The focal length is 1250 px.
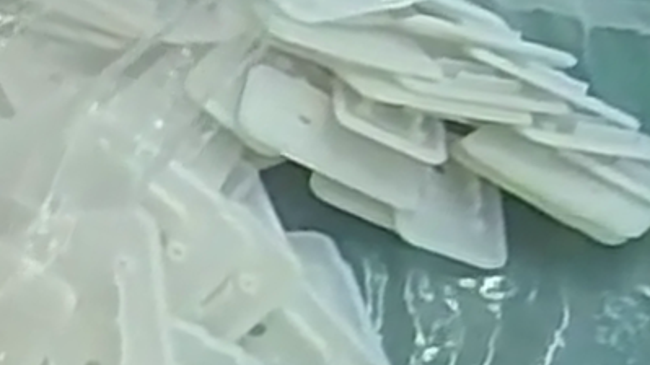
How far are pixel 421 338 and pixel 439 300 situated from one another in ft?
0.06

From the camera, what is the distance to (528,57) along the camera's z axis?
0.46 metres

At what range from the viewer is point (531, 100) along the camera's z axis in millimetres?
449

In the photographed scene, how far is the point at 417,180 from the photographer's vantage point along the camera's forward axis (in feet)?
1.39

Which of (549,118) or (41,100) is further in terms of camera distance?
(549,118)

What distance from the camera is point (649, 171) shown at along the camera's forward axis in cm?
44.3

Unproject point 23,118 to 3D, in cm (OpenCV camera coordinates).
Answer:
(-9.6, -2.1, 39.2)

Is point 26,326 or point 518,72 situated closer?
point 26,326

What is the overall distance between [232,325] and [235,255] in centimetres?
2.5

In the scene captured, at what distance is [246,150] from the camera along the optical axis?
1.370 feet

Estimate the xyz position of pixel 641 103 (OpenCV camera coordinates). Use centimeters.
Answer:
(11.4, -2.9, 46.4)

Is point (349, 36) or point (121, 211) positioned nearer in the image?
point (121, 211)

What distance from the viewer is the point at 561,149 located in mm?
439

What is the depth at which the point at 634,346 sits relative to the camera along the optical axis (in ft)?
1.31

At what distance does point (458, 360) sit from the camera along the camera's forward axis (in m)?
0.39

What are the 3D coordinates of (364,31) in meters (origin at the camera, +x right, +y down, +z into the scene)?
(0.014, -0.056, 0.462)

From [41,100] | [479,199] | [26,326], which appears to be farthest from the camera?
[479,199]

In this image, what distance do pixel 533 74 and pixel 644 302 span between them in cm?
9.2

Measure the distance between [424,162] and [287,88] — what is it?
54 millimetres

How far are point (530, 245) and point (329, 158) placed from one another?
0.07 meters

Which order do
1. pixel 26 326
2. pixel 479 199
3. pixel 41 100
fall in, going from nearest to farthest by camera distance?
1. pixel 26 326
2. pixel 41 100
3. pixel 479 199

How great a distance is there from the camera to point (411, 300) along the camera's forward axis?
40.2 cm

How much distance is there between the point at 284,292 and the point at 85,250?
0.06 meters
